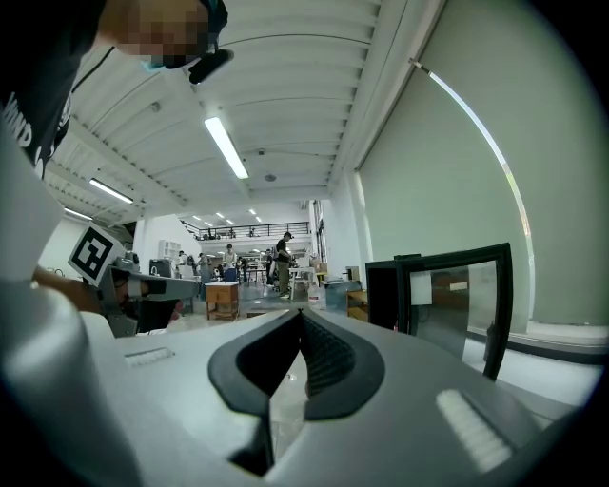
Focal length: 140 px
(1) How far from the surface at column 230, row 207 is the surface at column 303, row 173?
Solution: About 1.96 meters.
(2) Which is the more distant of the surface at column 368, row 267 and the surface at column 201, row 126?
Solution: The surface at column 201, row 126, by depth.
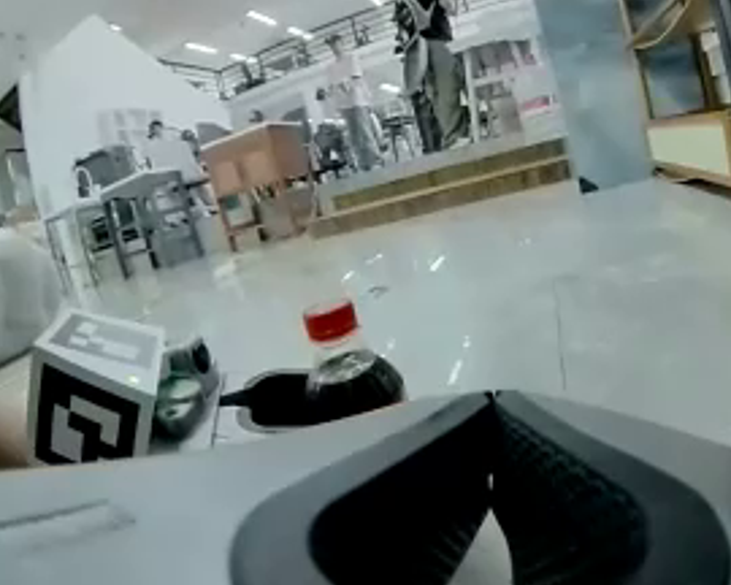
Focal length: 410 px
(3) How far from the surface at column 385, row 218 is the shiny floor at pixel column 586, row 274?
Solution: About 1.51 meters.
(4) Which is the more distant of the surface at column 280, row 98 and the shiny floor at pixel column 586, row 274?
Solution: The surface at column 280, row 98, by depth.
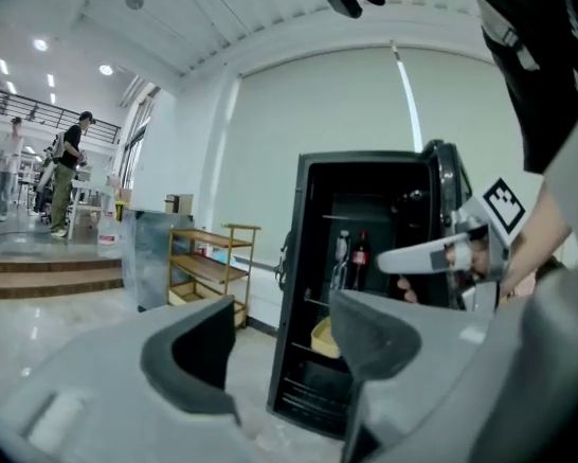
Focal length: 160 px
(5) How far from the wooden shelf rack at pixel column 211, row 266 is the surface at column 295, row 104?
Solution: About 1.52 meters.
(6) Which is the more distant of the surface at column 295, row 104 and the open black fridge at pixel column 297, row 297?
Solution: The surface at column 295, row 104, by depth.
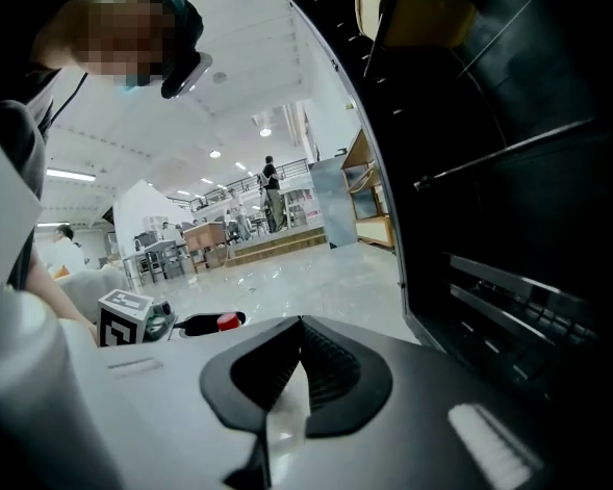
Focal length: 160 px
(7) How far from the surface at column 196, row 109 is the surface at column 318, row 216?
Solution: About 2.74 meters.
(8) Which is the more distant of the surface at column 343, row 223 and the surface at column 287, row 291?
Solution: The surface at column 343, row 223, by depth.
